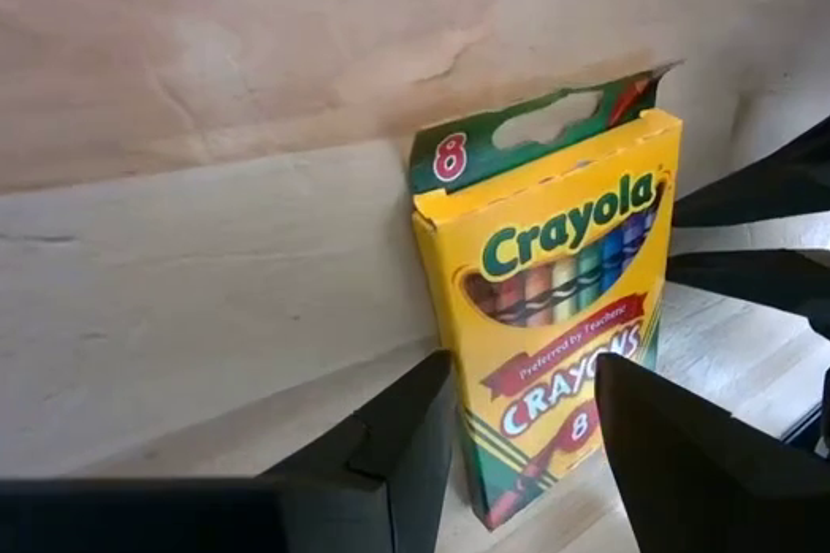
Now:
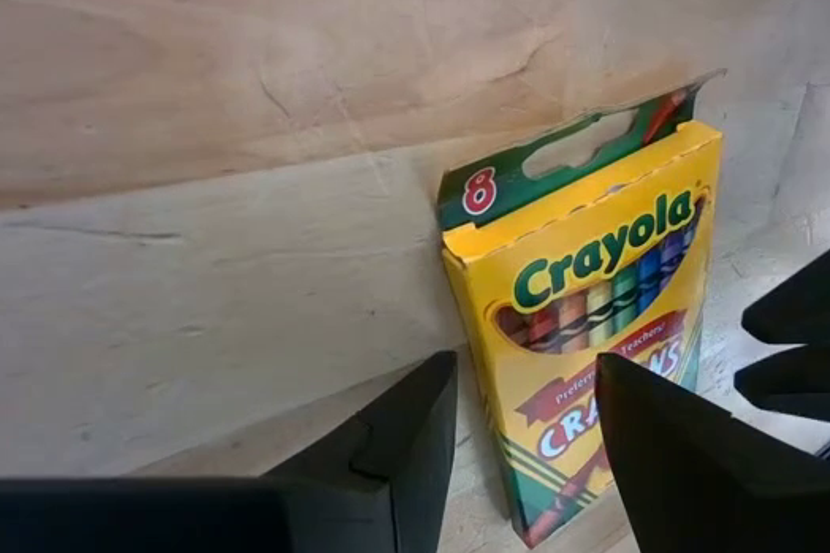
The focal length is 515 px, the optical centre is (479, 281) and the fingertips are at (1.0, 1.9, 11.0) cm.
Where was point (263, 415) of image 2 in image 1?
[182, 424]
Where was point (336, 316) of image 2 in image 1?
[261, 319]
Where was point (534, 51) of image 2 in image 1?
[459, 53]
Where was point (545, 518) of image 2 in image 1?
[506, 499]
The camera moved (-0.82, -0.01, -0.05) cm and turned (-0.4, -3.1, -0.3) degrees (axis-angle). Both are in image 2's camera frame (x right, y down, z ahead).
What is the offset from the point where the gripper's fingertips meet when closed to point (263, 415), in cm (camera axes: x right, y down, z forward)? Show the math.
Match in image 1: (182, 424)
Lens distortion: small
With the camera's turn undone = (182, 424) rotated by (0.4, 3.1, 0.3) degrees = (218, 415)
Parallax in x = 218 - 263 = -45 px
Pixels from centre = 218 - 479 = -261 px
Depth = (focal length * move right - pixels from centre * move ahead) / parallax = (515 * (-0.82) - (-261) * (-0.05)) / (-45) = (-422.3 - 13.05) / (-45) = -435.35 / (-45) = 9.7 cm
Right of the camera = (x - centre x) * depth / focal length = (263 - 479) * 9.7 / 515 = -4.1 cm
Down from the camera = (y - centre y) * depth / focal length = (415 - 281) * 9.7 / 515 = 2.5 cm
Offset = (right, down, depth) - fingertips = (-4.1, 2.5, 9.7) - (1.0, 1.9, 11.0) = (-5.1, 0.6, -1.3) cm
If I closed now, would that point be between the fingertips? no
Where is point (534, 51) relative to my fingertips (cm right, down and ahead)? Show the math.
Match in image 1: (459, 53)
Lens distortion: small
With the camera's turn undone = (459, 53) rotated by (0.4, 3.1, 0.3) degrees = (488, 49)
Parallax in x = 488 - 534 = -46 px
Pixels from centre = 488 - 479 = 9 px
Depth = (focal length * move right - pixels from centre * move ahead) / parallax = (515 * (-0.82) - 9 * (-0.05)) / (-46) = (-422.3 - (-0.45)) / (-46) = -421.85 / (-46) = 9.2 cm
Right of the camera = (x - centre x) * depth / focal length = (534 - 479) * 9.2 / 515 = 1.0 cm
Down from the camera = (y - centre y) * depth / focal length = (51 - 281) * 9.2 / 515 = -4.1 cm
Offset = (right, down, depth) - fingertips = (1.0, -4.1, 9.2) - (1.0, 1.9, 11.0) = (0.0, -6.0, -1.8) cm
If I closed now, would that point be between the fingertips? no
